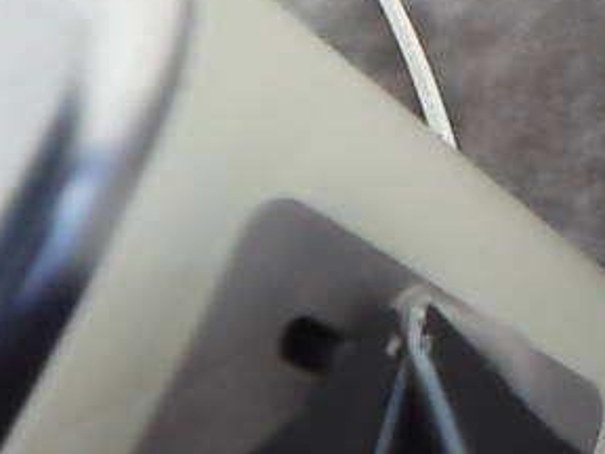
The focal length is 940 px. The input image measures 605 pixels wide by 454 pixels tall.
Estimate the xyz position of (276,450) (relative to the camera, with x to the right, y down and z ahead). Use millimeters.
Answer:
(-2, 21, 93)

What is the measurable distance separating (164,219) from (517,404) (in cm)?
5.0

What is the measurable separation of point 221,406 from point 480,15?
241 mm

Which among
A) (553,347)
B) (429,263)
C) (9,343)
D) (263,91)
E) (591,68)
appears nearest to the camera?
(9,343)

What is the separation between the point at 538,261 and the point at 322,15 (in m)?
0.240

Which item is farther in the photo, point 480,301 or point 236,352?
point 480,301

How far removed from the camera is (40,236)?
115 millimetres

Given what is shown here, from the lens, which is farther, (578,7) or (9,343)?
(578,7)

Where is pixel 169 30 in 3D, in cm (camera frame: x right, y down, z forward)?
(-1.8, -2.6, 12.7)

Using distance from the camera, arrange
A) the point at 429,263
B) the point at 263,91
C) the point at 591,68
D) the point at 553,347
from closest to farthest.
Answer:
the point at 263,91 < the point at 429,263 < the point at 553,347 < the point at 591,68

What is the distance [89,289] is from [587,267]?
0.414ft

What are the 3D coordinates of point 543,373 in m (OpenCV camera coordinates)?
(0.046, 0.028, 0.180)

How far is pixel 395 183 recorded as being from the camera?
0.510 ft

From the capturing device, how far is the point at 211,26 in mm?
132

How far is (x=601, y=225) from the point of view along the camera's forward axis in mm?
268

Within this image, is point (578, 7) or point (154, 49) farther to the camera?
point (578, 7)

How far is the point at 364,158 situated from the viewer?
0.150m

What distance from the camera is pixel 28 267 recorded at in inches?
4.53

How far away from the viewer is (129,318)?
12.1 centimetres

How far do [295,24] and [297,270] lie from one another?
41mm

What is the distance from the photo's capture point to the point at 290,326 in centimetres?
13.6

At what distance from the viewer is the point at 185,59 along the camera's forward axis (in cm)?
12.6

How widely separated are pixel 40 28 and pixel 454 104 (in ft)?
0.710
